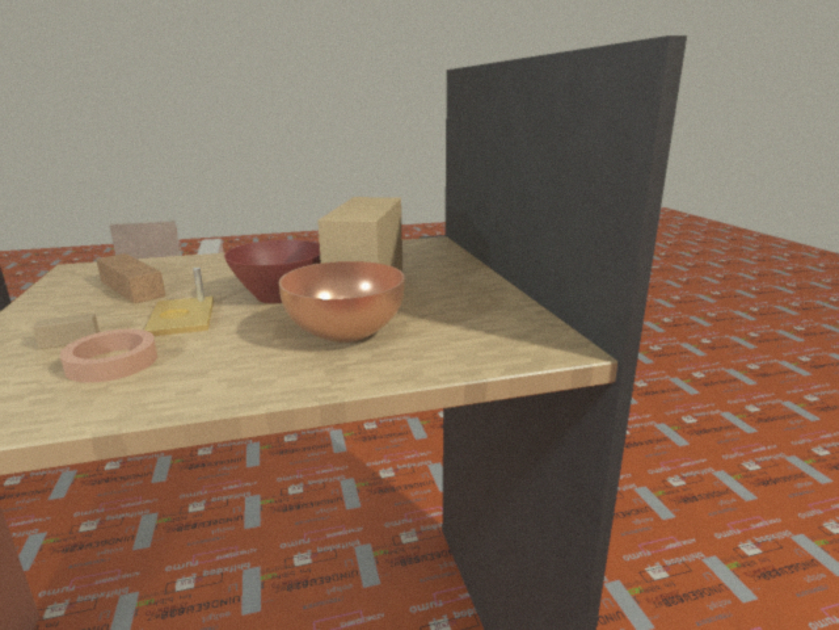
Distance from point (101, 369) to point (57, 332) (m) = 0.15
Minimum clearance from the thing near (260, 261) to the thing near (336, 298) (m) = 0.04
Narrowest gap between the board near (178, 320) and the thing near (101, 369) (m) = 0.03
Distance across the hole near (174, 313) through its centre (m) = 0.04
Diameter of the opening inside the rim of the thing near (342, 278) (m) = 0.16
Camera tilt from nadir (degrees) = 68
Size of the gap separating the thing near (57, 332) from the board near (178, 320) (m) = 0.06
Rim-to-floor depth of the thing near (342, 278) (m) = 0.08
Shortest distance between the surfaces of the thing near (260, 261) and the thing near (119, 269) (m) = 0.12
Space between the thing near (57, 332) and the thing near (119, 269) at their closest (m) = 0.12
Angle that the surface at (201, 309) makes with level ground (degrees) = 0
